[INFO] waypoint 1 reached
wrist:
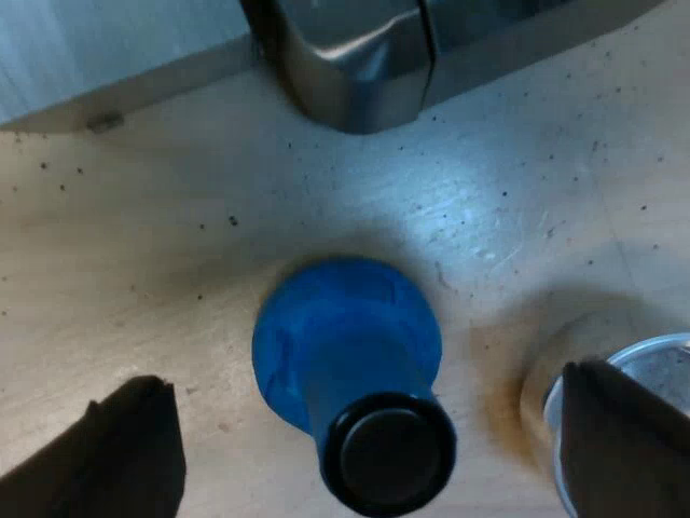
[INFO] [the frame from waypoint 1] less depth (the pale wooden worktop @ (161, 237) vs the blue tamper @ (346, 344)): the blue tamper
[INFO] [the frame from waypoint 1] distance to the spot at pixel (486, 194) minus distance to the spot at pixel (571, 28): 0.040 m
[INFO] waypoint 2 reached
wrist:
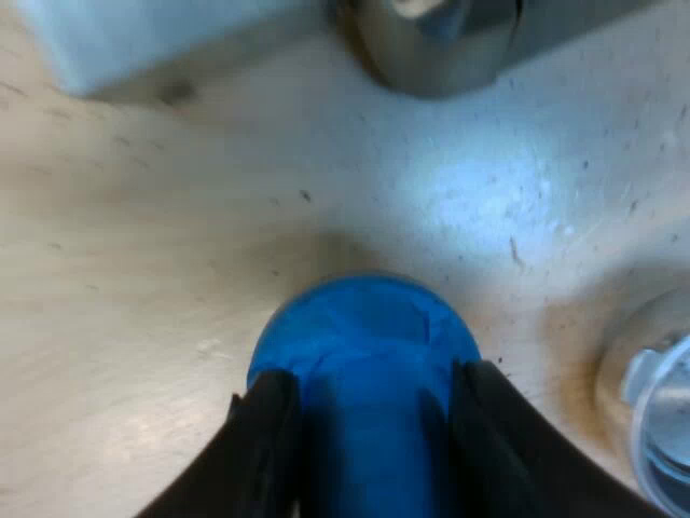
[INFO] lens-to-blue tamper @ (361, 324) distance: 0.125 m
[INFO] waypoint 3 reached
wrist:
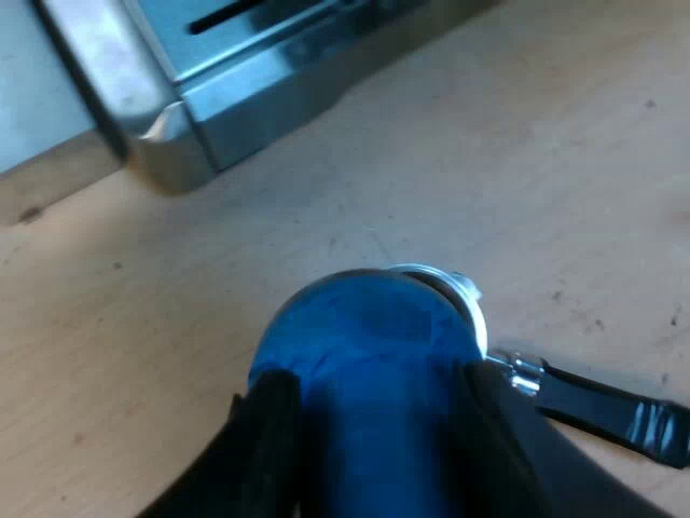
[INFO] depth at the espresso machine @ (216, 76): 0.231 m
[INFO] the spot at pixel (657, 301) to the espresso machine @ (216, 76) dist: 0.220 m
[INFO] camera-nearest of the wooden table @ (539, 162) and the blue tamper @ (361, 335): the blue tamper
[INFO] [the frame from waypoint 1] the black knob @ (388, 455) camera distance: 0.114 m
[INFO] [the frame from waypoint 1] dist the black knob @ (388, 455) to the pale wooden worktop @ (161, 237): 0.089 m
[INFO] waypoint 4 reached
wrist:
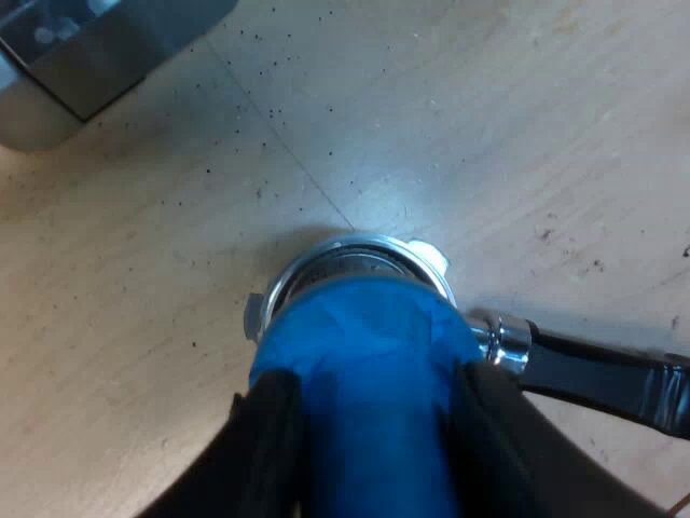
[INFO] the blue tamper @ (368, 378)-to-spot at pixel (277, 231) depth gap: 0.112 m
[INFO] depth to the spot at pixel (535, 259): 0.240 m
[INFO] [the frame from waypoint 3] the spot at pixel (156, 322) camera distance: 0.272 m
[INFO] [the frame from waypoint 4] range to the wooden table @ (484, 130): 0.234 m
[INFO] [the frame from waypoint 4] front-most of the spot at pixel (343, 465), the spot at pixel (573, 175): the spot at pixel (343, 465)
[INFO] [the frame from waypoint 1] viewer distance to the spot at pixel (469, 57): 0.128 m
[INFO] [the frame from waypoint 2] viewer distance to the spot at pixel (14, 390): 0.182 m
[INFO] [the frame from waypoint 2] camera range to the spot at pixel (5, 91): 0.160 m
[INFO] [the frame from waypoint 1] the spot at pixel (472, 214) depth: 0.181 m
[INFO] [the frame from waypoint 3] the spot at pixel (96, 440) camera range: 0.263 m
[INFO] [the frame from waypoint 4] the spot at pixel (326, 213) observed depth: 0.226 m
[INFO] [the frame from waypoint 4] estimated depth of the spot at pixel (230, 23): 0.216 m
